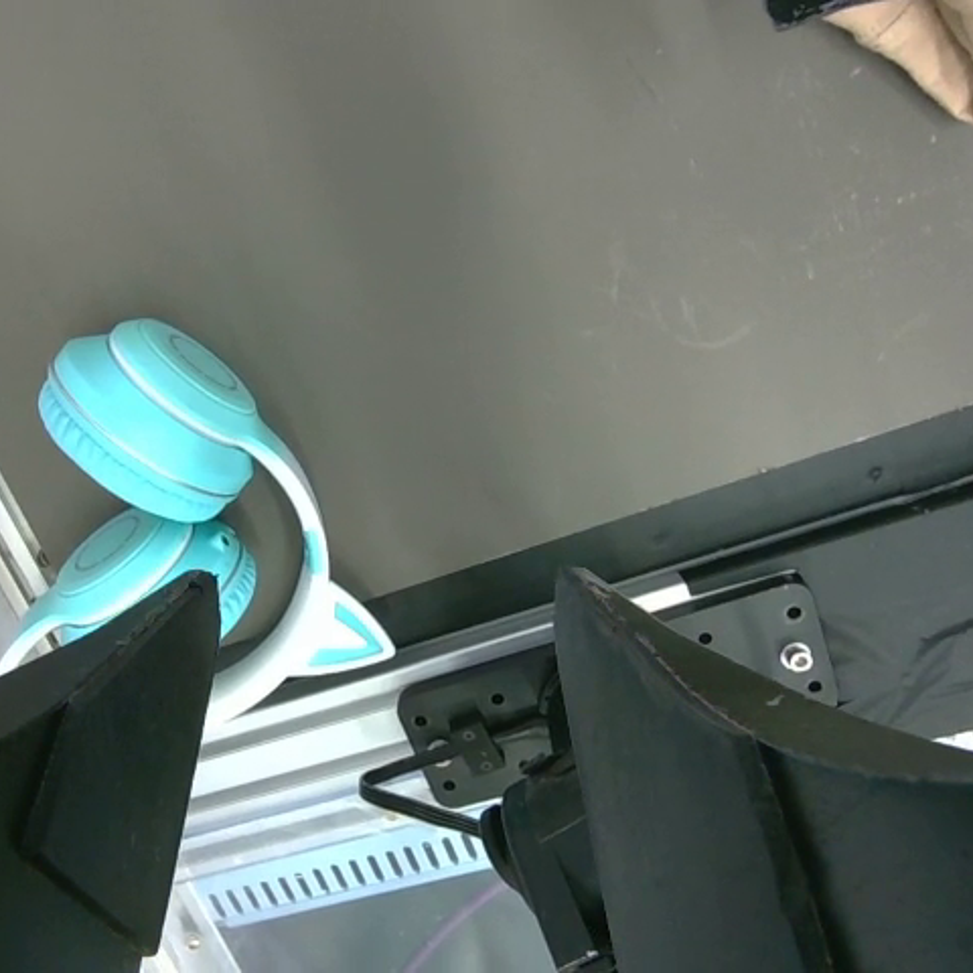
Prompt: The teal round headphones @ 153,416, left of the hand or right of it?
Response: Left.

Prompt: Looking down the gripper's axis, how far ahead of the tips is the teal round headphones @ 153,416?
Response: Around 0.124 m.

